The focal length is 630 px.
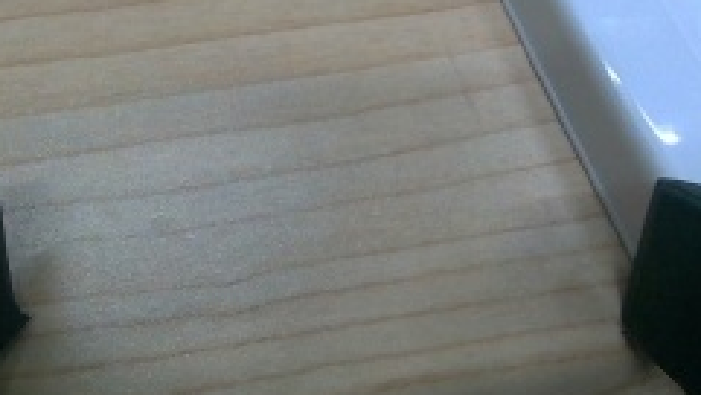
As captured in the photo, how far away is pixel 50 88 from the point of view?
0.358 feet

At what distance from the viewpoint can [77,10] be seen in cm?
11.6

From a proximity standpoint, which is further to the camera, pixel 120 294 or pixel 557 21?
pixel 557 21

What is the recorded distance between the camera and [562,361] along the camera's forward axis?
10.4cm

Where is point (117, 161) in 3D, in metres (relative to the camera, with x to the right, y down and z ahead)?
(-0.041, -0.006, 0.106)

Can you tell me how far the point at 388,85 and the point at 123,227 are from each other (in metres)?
0.054

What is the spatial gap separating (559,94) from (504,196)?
0.92 inches

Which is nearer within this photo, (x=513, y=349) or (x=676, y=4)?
(x=513, y=349)

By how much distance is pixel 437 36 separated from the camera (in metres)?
0.125

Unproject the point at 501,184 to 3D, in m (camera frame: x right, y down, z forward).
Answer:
(0.026, -0.002, 0.114)

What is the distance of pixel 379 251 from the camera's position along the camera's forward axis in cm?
10.6

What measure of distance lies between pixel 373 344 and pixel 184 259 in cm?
3.3

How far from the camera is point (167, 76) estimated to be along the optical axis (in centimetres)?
11.3

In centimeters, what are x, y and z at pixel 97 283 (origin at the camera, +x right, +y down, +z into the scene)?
(-4.1, 1.4, 9.8)

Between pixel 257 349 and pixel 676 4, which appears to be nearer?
pixel 257 349

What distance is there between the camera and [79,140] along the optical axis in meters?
0.106

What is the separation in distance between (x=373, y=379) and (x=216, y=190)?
4.0 cm

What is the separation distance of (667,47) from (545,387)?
0.212 ft

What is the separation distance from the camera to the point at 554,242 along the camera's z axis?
11.1cm

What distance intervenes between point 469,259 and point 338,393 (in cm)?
3.1

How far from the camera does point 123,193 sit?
0.341 feet
